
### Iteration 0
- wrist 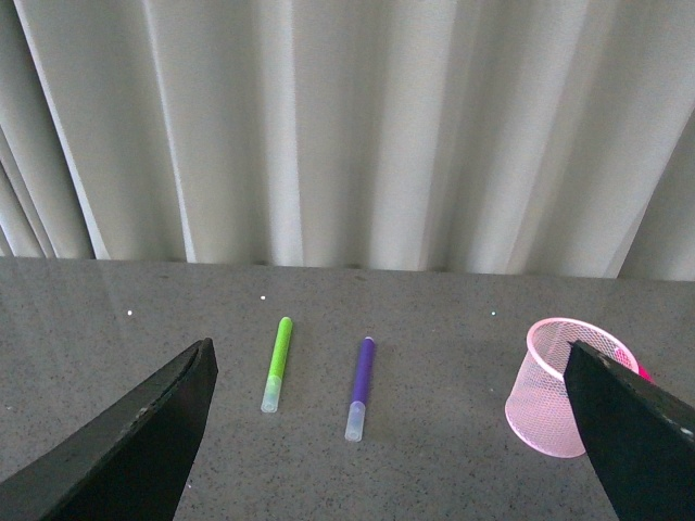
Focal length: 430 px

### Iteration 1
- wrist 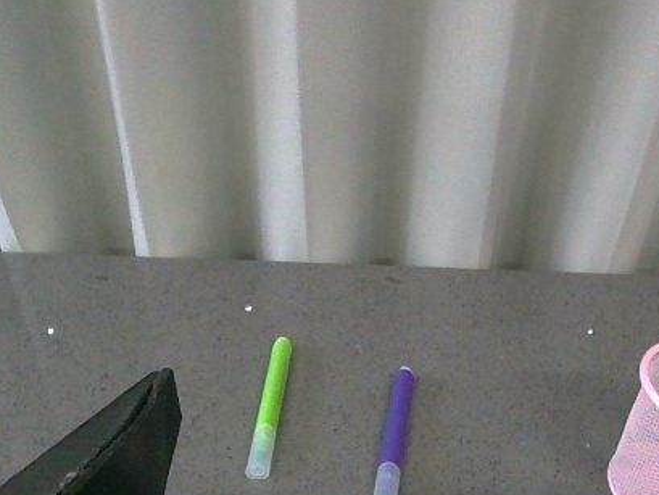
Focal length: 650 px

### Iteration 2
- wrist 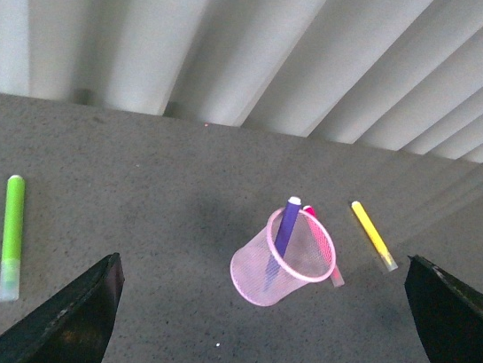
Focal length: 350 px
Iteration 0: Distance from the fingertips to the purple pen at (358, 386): 36.3 cm.
